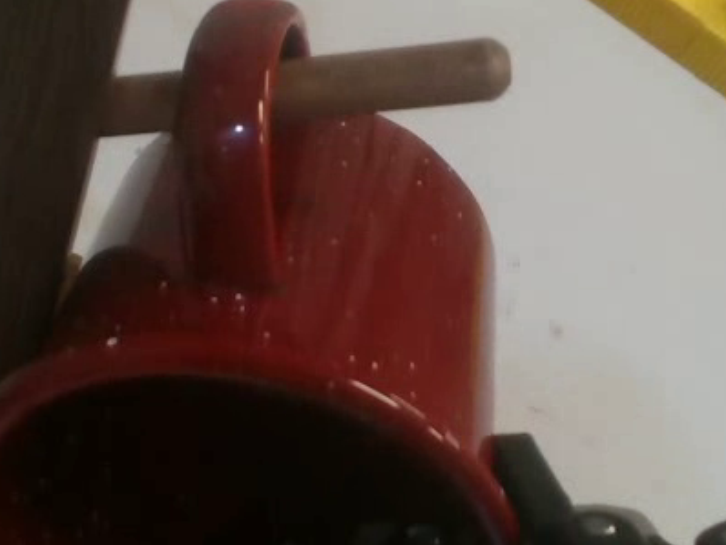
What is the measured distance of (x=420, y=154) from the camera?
197mm

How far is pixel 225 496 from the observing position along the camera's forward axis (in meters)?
0.213

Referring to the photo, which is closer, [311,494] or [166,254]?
[166,254]

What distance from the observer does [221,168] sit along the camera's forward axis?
142 millimetres

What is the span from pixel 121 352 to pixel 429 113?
1.048 feet

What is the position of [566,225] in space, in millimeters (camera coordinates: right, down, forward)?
(78, -18, 432)

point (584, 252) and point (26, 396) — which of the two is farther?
point (584, 252)

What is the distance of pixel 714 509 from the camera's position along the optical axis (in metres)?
0.362

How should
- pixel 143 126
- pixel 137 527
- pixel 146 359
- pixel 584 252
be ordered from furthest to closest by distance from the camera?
pixel 584 252 → pixel 137 527 → pixel 143 126 → pixel 146 359

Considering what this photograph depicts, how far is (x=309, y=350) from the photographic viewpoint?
14.3cm

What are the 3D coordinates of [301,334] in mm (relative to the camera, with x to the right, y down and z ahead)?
(-8, 8, 145)

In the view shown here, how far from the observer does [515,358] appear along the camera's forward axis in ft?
1.226

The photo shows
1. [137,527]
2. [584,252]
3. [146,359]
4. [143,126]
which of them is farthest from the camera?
[584,252]

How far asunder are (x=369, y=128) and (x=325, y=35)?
272 mm

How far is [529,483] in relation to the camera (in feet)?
0.518

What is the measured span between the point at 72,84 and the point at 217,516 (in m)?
0.094

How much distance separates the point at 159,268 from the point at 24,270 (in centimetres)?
3.9

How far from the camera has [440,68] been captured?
0.555 feet

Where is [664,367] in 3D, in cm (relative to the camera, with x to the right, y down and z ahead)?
(10.6, 3.4, 39.9)

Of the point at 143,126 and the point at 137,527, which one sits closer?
the point at 143,126

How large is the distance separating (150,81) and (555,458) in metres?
0.222

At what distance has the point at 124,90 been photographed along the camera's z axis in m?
0.167
